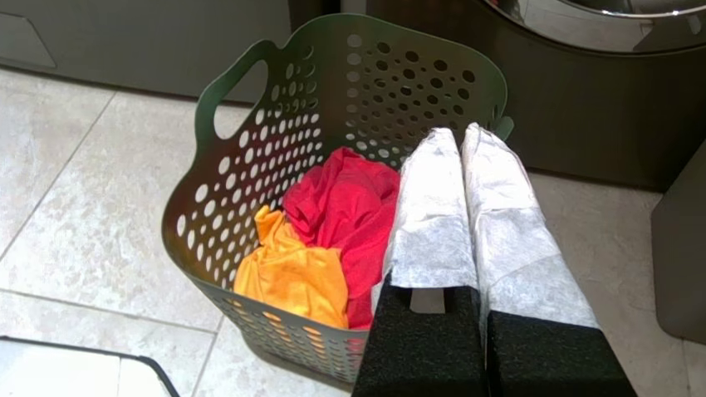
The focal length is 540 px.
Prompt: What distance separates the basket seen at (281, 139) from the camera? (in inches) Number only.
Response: 27.9

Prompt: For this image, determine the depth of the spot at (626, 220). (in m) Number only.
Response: 0.869

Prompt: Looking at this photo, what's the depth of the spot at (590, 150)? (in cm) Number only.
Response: 83.4

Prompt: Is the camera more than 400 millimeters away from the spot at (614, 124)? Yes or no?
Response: Yes.

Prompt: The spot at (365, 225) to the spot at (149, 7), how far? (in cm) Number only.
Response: 46.6

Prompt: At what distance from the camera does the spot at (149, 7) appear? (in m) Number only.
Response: 0.817

